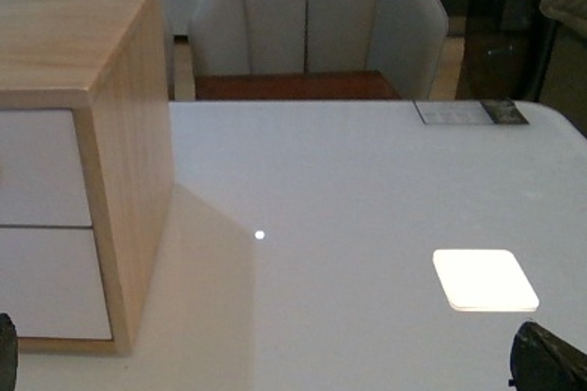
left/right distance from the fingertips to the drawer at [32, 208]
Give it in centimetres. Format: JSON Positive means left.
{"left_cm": 12.1}

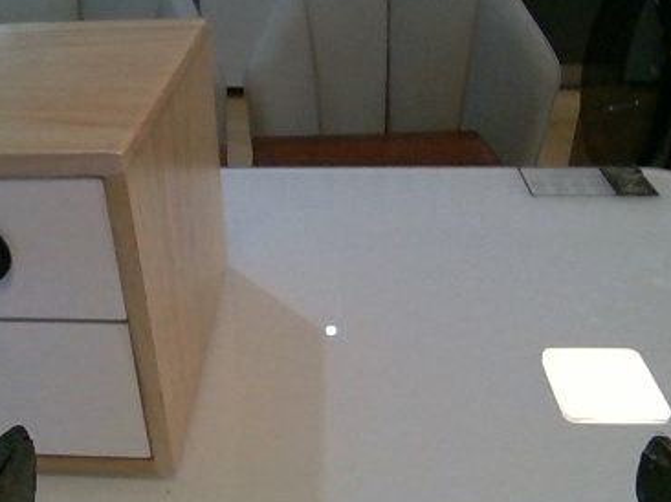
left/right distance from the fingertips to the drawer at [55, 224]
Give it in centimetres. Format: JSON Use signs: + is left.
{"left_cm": 11.3}

